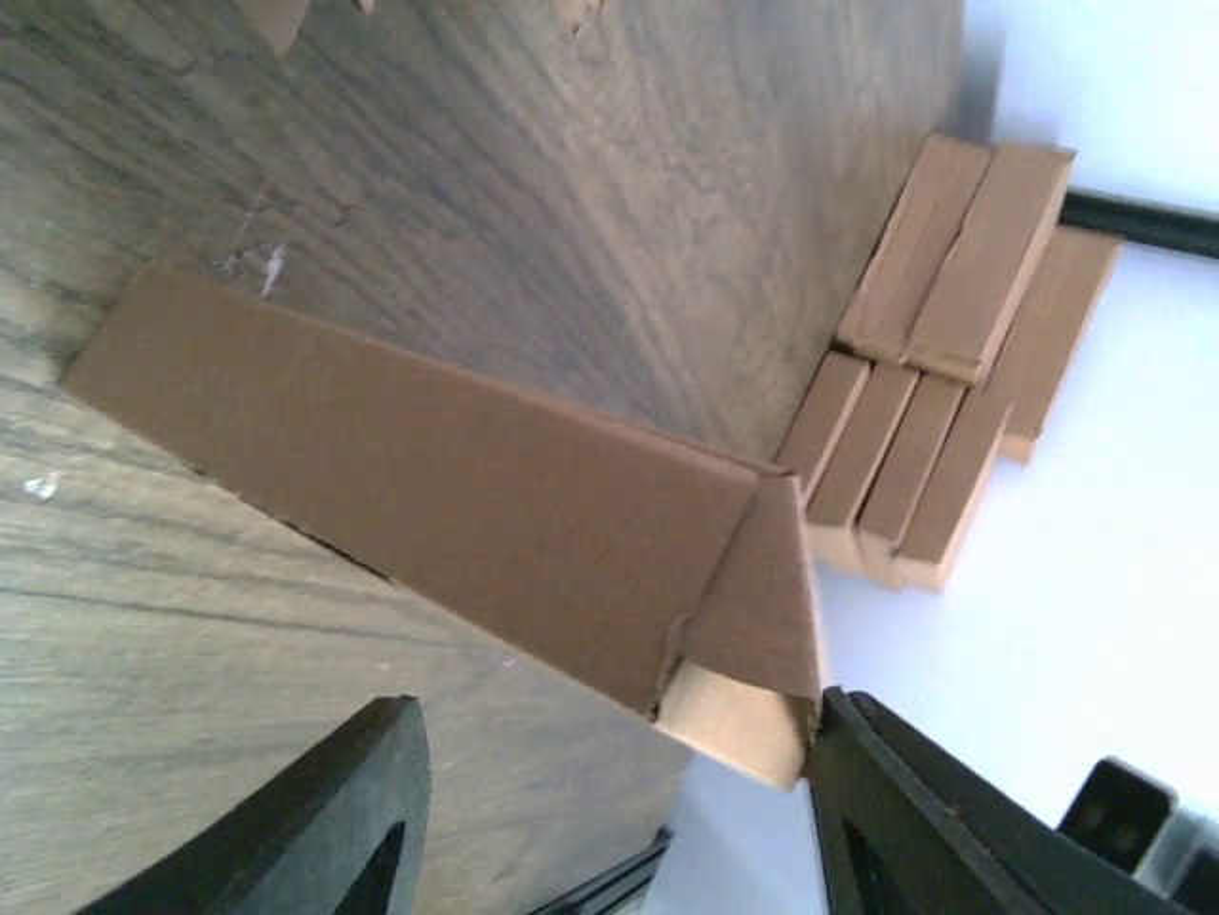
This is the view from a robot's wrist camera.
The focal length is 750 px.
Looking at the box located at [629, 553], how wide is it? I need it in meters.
Roughly 0.032 m
